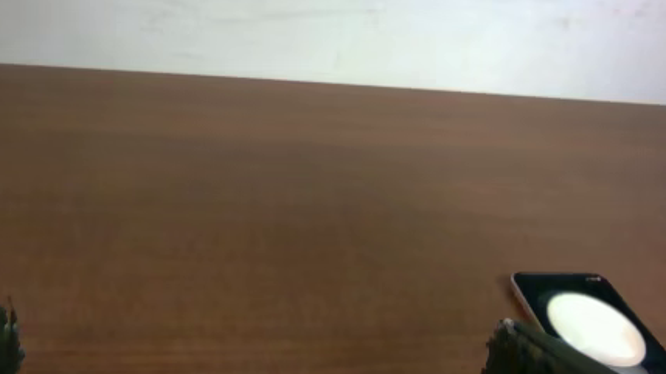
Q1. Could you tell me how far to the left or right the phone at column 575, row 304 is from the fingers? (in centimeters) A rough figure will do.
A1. 21 centimeters to the right

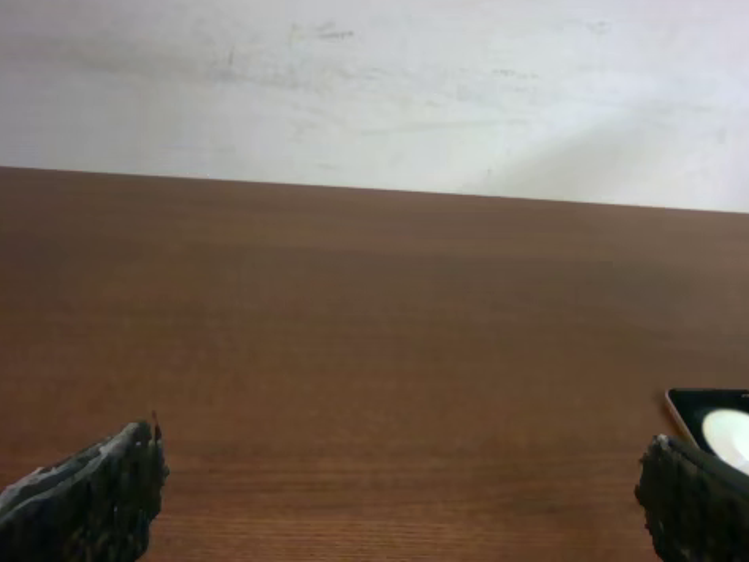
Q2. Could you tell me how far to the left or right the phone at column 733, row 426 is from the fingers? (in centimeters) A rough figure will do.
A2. 21 centimeters to the right

